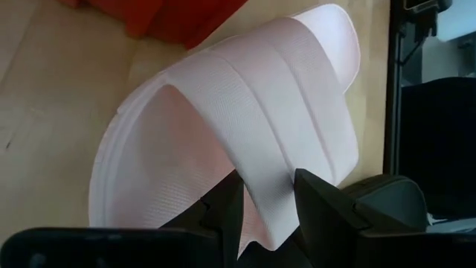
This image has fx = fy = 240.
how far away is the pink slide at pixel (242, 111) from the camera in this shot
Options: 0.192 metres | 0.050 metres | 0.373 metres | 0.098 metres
0.098 metres
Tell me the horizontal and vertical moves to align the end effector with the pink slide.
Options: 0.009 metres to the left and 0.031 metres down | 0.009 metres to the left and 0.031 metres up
0.009 metres to the left and 0.031 metres up
